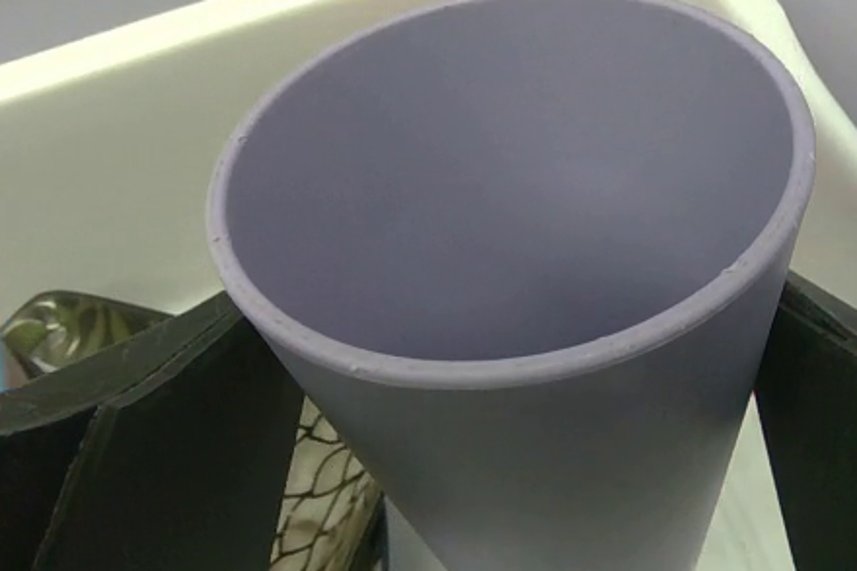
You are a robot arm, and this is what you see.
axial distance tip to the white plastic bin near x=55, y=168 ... 10.7 cm
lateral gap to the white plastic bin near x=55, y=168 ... 18.2 cm left
